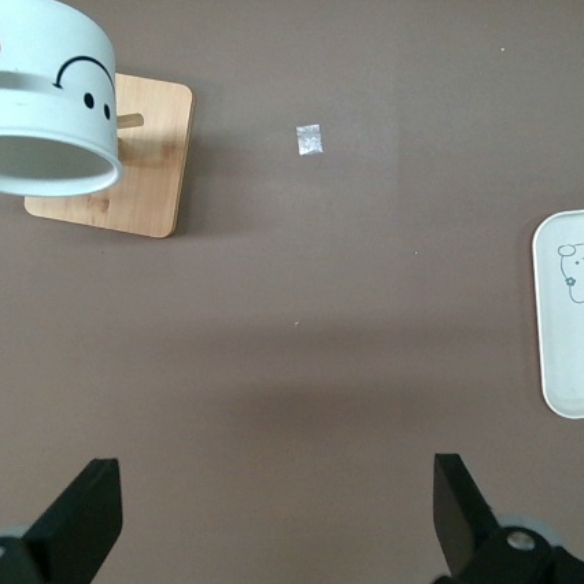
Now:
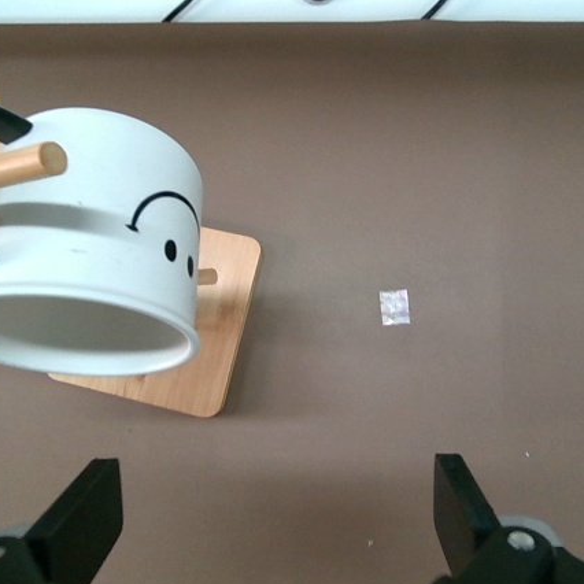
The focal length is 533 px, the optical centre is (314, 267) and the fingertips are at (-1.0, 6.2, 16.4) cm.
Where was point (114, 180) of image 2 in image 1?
[39, 50]
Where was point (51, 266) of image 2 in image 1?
[5, 115]
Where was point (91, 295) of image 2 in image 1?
[37, 134]
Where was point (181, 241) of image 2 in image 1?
[97, 93]
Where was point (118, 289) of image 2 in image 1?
[55, 130]
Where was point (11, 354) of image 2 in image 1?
out of view
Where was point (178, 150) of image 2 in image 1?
[87, 22]
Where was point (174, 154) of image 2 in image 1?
[84, 26]
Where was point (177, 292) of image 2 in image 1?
[99, 130]
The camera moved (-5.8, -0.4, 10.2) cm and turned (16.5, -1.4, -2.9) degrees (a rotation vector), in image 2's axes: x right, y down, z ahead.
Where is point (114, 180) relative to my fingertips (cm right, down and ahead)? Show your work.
In image 1: (39, 50)
Lens distortion: small, but the shift is too small to rely on once the turn is undone
Depth by eye: about 19.5 cm
Right of the camera = (x - centre x) * depth / focal length = (114 - 314) * 19.5 / 533 = -7.3 cm
Down from the camera = (y - centre y) * depth / focal length = (180 - 267) * 19.5 / 533 = -3.2 cm
Offset = (right, down, depth) - fingertips = (-7.3, -3.2, 19.5) - (-1.0, 6.2, 16.4) = (-6.3, -9.4, 3.1) cm
Between the fingers? no
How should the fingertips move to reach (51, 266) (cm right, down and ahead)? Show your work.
In image 1: (5, 115)
Lens distortion: small, but the shift is too small to rely on once the turn is undone
Depth by eye: about 17.4 cm
Right of the camera = (x - centre x) * depth / focal length = (51 - 314) * 17.4 / 533 = -8.6 cm
Down from the camera = (y - centre y) * depth / focal length = (266 - 267) * 17.4 / 533 = 0.0 cm
Offset = (right, down, depth) - fingertips = (-8.6, 0.0, 17.4) - (-1.0, 6.2, 16.4) = (-7.6, -6.2, 1.0) cm
Between the fingers? no
